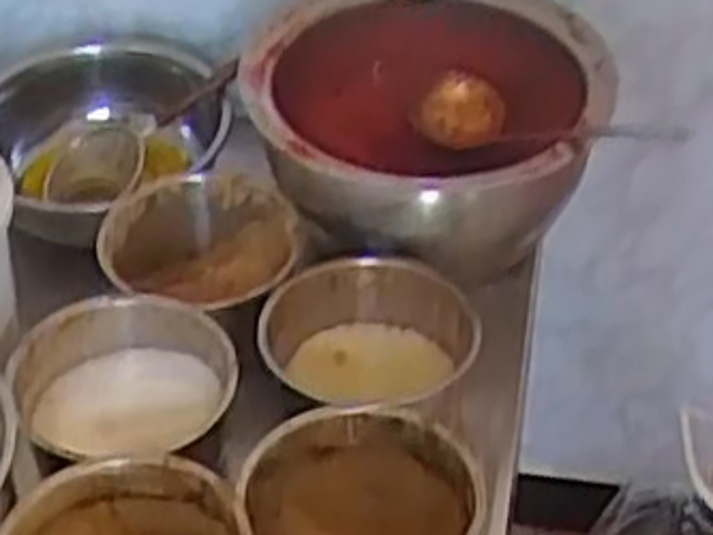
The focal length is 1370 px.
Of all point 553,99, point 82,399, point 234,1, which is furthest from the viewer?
point 234,1

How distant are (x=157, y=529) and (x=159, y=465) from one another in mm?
40

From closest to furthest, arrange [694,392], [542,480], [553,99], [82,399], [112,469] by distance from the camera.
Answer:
[112,469], [82,399], [553,99], [694,392], [542,480]

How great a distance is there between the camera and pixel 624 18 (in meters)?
1.11

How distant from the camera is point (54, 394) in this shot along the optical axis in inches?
36.83

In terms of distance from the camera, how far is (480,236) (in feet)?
3.23

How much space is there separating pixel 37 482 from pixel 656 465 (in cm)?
83.4

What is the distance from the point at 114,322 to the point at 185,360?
56mm

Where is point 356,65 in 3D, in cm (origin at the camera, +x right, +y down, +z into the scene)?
(0.0, -15.0, 102.2)

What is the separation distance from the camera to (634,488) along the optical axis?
1.28 m

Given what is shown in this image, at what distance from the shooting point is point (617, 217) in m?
1.26

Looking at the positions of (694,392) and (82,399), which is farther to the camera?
(694,392)

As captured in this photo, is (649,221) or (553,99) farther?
(649,221)

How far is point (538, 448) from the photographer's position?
148.7 centimetres

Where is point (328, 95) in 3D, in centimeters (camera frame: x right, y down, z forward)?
(-2.1, -12.7, 101.6)

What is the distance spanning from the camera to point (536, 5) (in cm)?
103.5

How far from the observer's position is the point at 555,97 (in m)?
1.03

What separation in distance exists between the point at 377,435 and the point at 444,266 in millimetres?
188

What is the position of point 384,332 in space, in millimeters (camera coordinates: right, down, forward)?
(20, 48, 998)

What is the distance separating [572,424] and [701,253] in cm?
30.0

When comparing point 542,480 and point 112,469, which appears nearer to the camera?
point 112,469

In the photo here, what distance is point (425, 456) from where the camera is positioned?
865 mm

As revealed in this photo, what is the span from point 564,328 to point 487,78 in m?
0.37
